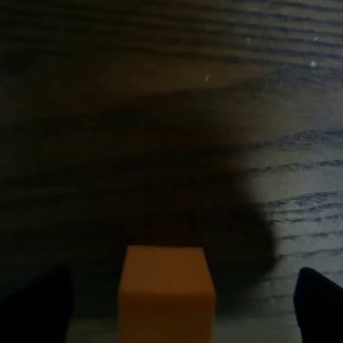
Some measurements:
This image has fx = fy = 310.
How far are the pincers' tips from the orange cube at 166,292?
~20mm
